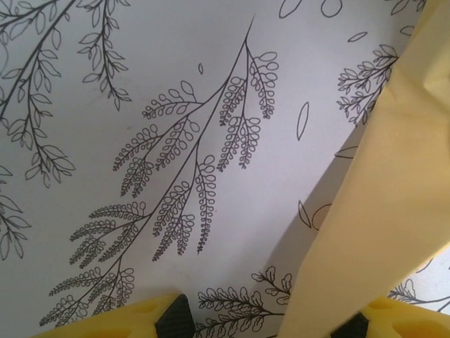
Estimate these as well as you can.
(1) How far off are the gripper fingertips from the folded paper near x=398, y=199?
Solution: About 5.0 cm from the folded paper near x=398, y=199.
